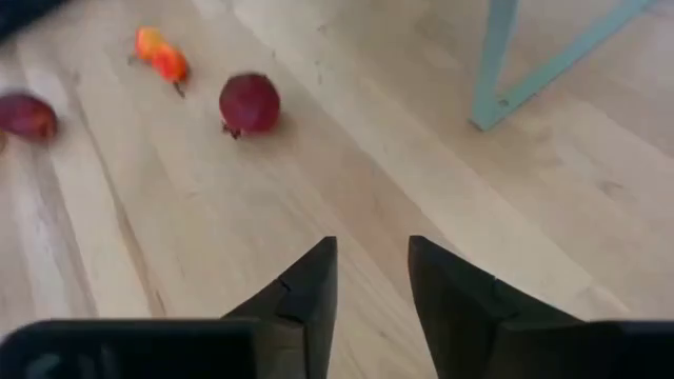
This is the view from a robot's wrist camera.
How far is it from the spot at (106, 233) over to the spot at (575, 126), in m? Answer in a sentence.
That's roughly 0.381 m.
How far is it from the spot at (201, 173) over to the spot at (376, 18), in m? Answer in a sentence.
That's roughly 0.216 m.
How far is it from the spot at (183, 101) over to the spot at (110, 43), in m? Answer in a sentence.
That's roughly 0.159 m.
Pick the nearer of the spot at (110, 43) and the spot at (183, 101). Tell me briefly.
The spot at (183, 101).
